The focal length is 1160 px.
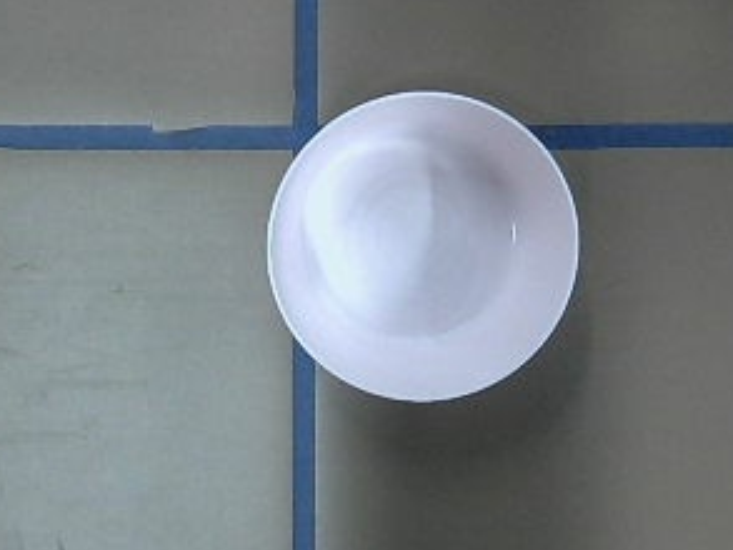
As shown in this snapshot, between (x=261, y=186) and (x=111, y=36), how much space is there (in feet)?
0.286

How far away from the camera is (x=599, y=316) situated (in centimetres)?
49.6

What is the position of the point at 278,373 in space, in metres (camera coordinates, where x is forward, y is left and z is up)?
(0.493, 0.037, -0.042)

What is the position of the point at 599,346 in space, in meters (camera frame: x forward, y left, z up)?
(0.498, -0.098, -0.030)

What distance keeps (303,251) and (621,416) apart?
6.02 inches

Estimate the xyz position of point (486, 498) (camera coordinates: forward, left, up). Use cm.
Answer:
(50.5, -5.1, -9.6)

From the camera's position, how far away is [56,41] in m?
0.470

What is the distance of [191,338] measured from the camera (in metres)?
0.490

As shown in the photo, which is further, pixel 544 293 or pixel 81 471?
pixel 81 471

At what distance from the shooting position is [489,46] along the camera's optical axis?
18.85 inches

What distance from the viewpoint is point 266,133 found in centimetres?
47.9

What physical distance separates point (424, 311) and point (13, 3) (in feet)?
0.696

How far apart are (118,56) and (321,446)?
0.185 metres

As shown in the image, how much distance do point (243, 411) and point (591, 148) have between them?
0.600 feet

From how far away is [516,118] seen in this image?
1.587 ft

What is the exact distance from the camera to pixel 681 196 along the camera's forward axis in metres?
0.491

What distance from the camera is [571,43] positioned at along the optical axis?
1.576 feet

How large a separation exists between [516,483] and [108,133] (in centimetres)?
22.8

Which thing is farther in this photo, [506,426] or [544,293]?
[506,426]

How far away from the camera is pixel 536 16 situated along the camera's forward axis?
47.8 cm
